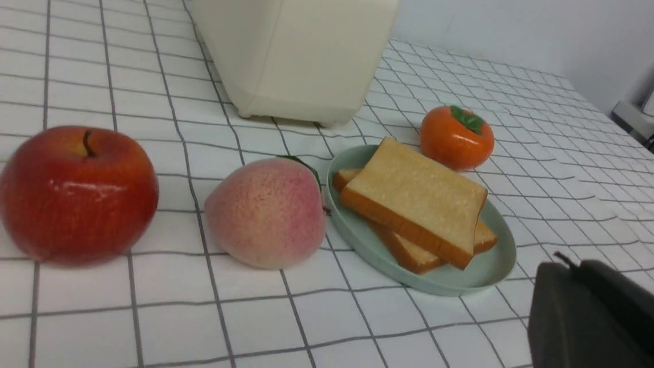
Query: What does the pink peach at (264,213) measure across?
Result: 2.9 in.
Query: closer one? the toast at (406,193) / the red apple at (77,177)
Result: The red apple.
